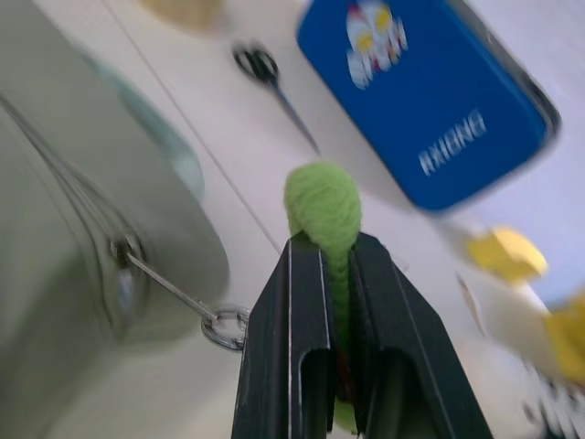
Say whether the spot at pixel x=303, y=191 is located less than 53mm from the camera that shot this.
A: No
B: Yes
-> A
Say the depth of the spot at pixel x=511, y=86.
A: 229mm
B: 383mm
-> B
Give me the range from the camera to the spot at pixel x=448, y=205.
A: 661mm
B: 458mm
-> B
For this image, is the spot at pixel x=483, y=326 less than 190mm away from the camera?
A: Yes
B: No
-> B
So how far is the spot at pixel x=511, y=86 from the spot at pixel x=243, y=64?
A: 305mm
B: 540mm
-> A
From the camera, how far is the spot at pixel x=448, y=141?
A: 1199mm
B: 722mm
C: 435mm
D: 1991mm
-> C
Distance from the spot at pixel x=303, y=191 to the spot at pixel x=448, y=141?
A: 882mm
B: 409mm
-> B
